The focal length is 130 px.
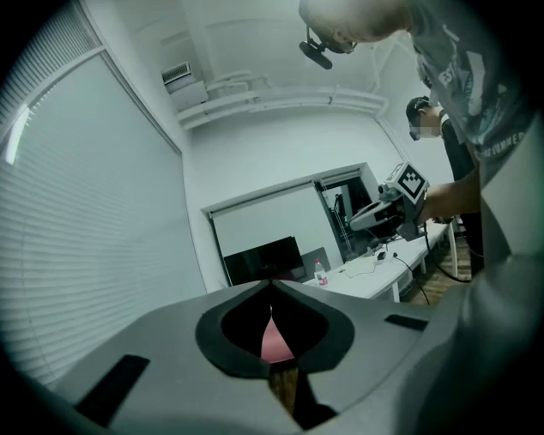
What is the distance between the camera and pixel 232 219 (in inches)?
58.49

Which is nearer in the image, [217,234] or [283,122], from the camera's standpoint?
[217,234]

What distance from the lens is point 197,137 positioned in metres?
1.698

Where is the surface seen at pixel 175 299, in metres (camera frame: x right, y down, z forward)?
(-0.524, 0.448, 0.537)

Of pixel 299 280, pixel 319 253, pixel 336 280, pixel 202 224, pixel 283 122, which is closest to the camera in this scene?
pixel 336 280

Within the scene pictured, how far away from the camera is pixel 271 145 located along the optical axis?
1643 mm

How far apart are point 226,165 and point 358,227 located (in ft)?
5.389

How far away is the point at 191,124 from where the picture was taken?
4.536ft

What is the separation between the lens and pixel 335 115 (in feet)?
6.474

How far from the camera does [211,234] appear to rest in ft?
4.765

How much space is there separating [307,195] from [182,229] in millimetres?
1393

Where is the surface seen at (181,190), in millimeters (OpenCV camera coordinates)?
(-842, -247, 1051)

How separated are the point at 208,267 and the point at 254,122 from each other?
214.5 cm

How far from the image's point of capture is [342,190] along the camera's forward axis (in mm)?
1758

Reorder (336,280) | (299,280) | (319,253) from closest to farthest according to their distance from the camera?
1. (336,280)
2. (299,280)
3. (319,253)

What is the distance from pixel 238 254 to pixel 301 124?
2116 millimetres

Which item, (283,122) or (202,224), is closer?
(202,224)

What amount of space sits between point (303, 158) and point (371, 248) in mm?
1352

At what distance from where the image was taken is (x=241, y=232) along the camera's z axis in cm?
144.8

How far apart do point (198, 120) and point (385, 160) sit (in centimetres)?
298.5

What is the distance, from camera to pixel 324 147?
167.2 centimetres

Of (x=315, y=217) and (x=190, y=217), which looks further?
(x=315, y=217)

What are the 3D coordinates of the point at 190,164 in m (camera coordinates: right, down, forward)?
(-1.026, -0.666, 1.397)
